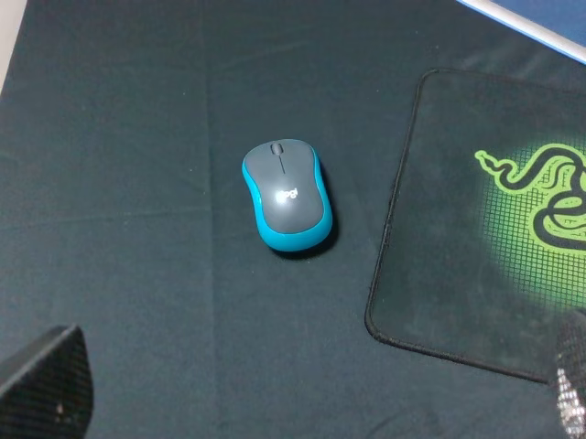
1. From the camera's point of view, how much farther is pixel [59, 155] than pixel [259, 304], in centimetres? Round it.
I'd say 6 centimeters.
